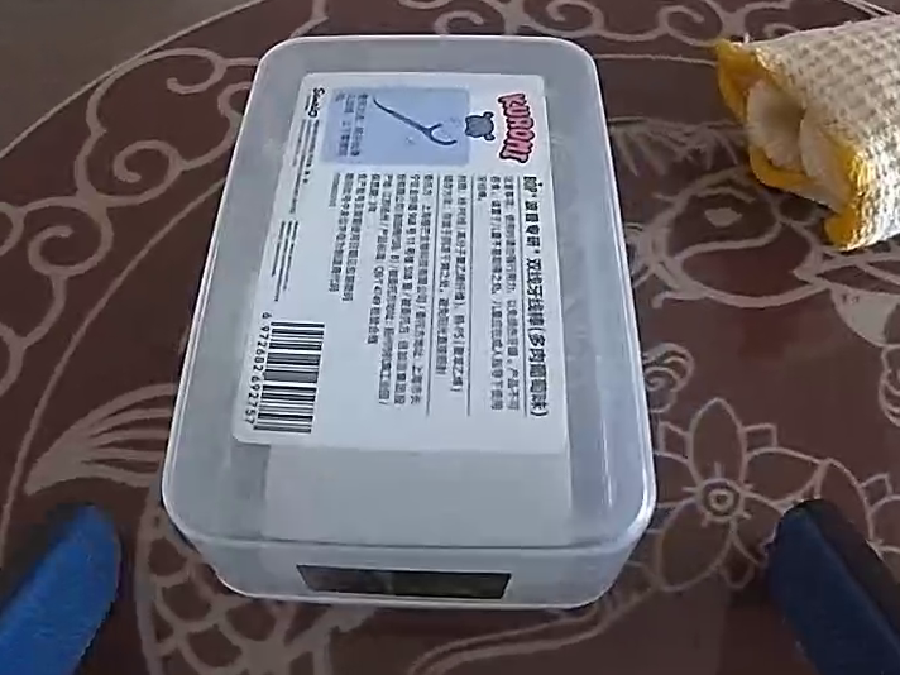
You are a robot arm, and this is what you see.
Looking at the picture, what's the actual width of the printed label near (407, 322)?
About 39 millimeters
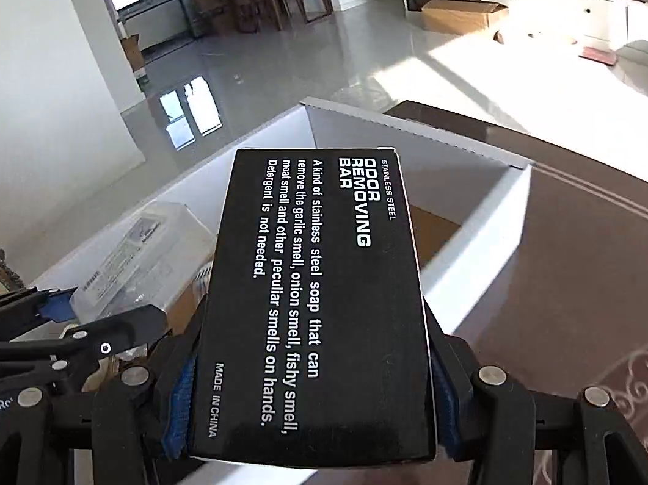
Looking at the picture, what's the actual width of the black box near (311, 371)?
About 58 millimeters
